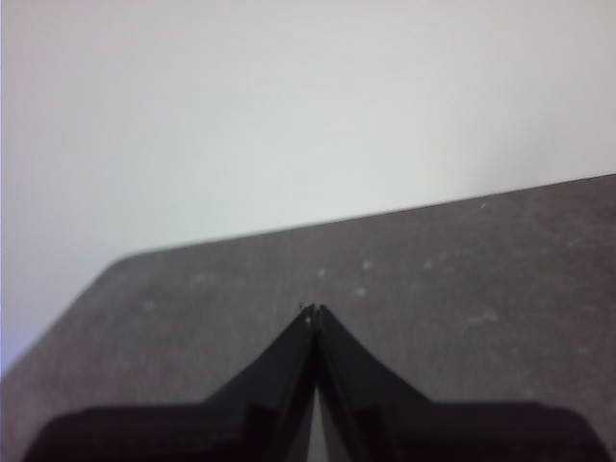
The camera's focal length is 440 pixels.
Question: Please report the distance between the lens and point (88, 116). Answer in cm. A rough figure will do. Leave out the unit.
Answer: 71

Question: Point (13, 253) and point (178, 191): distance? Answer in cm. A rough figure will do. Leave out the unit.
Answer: 33

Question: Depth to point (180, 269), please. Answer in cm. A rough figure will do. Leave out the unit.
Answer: 71

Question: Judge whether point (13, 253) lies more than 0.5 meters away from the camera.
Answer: Yep

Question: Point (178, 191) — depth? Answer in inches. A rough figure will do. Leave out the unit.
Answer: 30

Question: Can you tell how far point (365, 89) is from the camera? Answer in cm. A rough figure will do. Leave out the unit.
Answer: 71

